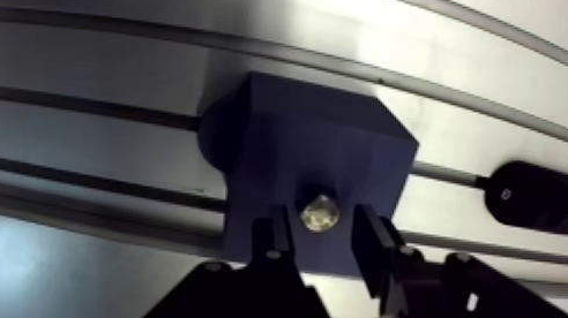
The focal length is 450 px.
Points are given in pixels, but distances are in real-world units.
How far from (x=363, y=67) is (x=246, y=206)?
4.37 inches

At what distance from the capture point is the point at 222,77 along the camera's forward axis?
239mm

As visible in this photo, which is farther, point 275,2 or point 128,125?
point 128,125

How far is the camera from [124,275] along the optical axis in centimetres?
27.5

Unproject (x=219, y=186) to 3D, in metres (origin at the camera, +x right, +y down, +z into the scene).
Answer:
(-0.039, 0.016, 0.266)

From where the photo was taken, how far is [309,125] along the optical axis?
18.1cm

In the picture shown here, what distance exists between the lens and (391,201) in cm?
19.8

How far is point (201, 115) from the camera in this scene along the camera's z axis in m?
0.25

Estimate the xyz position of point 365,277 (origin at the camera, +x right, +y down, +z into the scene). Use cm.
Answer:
(3.0, 4.3, 15.8)

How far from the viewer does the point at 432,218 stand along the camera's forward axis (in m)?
0.29

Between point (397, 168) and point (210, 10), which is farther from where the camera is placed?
point (210, 10)

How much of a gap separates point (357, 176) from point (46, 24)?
7.40 inches

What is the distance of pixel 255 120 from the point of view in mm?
178

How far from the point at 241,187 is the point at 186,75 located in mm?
83

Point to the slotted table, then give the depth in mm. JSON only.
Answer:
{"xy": [45, 97], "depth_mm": 239}

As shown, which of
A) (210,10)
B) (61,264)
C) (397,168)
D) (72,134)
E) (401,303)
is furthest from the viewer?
(61,264)

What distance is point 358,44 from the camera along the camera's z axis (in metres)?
0.24

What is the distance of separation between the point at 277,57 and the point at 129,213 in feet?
0.45

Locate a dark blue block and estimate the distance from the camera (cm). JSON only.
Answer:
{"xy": [311, 149], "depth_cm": 18.5}
